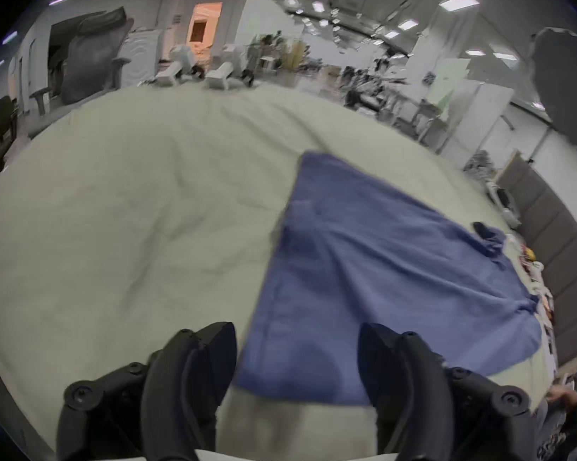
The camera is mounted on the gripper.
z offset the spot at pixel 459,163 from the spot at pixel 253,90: 152 cm
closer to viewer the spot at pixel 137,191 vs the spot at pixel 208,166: The spot at pixel 137,191
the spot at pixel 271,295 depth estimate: 13 cm
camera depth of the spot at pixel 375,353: 8 cm
